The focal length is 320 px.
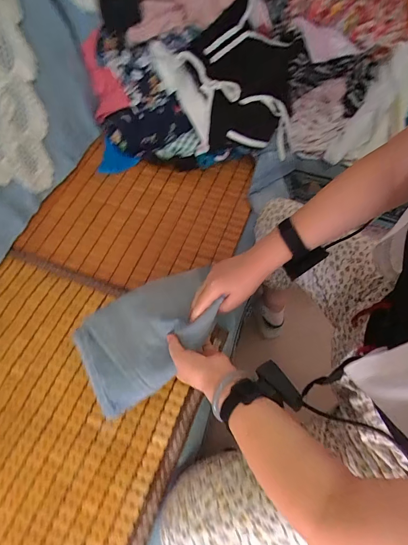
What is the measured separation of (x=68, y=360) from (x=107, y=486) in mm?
229

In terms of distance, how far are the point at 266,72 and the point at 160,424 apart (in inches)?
35.59

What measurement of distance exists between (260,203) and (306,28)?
0.516 metres

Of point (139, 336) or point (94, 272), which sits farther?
point (94, 272)

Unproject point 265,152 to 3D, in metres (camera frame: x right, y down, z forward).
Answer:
(0.160, -0.310, 0.832)

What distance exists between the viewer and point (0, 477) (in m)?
0.515

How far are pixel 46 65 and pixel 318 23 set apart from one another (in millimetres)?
720

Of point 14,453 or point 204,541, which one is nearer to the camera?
point 204,541

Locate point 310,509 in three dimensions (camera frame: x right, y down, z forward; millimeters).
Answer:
(93, 208, 273)

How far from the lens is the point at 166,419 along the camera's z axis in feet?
1.812

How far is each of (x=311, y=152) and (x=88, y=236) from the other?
62.9cm

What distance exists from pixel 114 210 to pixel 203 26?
671mm

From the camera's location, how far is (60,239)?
2.506ft

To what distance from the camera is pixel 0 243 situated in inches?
28.29

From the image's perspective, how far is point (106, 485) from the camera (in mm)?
501

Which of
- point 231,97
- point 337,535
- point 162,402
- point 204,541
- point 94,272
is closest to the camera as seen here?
point 337,535

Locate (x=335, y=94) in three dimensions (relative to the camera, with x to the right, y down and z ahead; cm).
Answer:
(34.6, -46.8, 84.5)

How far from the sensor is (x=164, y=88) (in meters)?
0.846

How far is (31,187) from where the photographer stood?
76.5 centimetres

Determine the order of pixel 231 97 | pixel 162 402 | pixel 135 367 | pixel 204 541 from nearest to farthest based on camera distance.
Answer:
1. pixel 204 541
2. pixel 135 367
3. pixel 162 402
4. pixel 231 97

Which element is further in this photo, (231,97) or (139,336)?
(231,97)

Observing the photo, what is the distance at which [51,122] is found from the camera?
0.777m

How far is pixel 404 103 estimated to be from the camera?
0.811 metres
